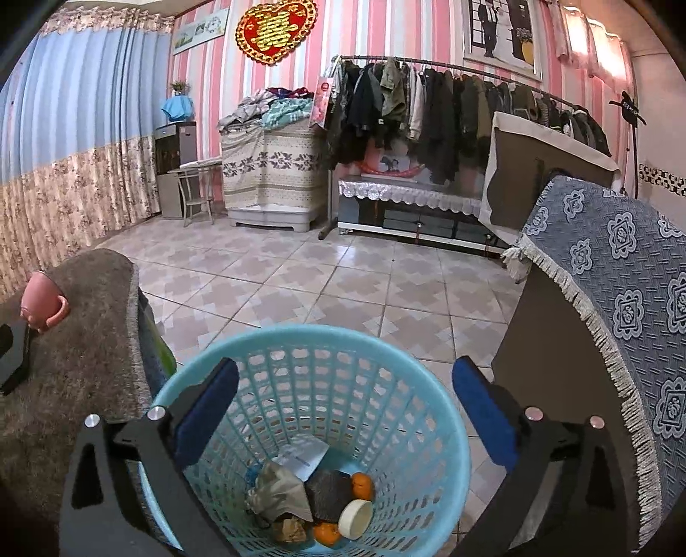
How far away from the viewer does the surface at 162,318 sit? About 97.5 cm.
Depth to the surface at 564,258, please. About 40.0 cm.
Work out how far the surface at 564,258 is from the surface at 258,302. About 112.2 cm.
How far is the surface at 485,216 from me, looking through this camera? About 139.6 cm.
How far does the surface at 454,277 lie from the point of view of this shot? About 143.1 cm.
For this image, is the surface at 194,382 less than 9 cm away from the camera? No.
